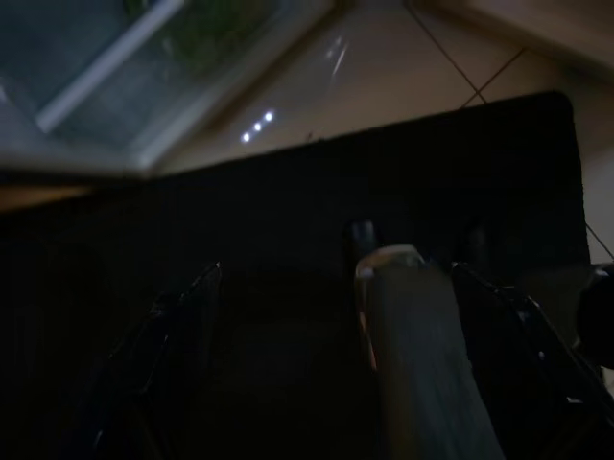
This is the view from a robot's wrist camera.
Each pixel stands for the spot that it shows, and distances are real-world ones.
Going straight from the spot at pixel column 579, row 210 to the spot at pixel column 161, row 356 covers 0.73 m.
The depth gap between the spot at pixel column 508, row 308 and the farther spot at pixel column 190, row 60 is 0.34 m.
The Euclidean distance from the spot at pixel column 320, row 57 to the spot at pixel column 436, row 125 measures 0.21 m.
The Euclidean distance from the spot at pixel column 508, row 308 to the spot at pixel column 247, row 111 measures 0.57 m.
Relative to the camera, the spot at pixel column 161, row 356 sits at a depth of 0.07 m.
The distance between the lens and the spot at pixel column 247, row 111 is 0.60 m.
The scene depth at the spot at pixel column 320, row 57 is 0.59 m.
